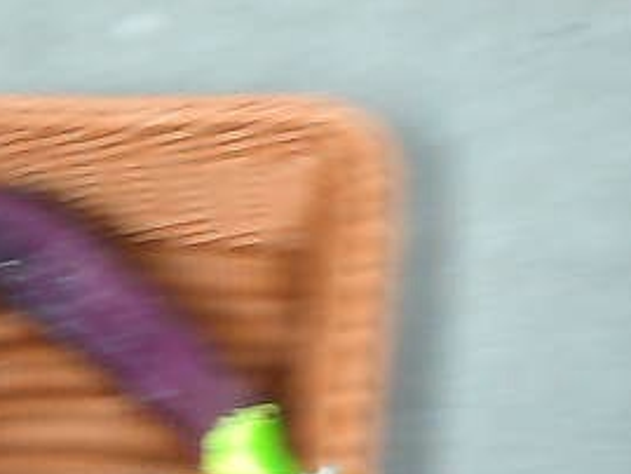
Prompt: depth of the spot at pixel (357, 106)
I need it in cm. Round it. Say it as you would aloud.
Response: Forty-five centimetres.

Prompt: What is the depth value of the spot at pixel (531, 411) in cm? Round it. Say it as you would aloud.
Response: Thirty-eight centimetres.

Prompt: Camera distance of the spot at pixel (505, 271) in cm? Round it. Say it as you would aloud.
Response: Forty-one centimetres.

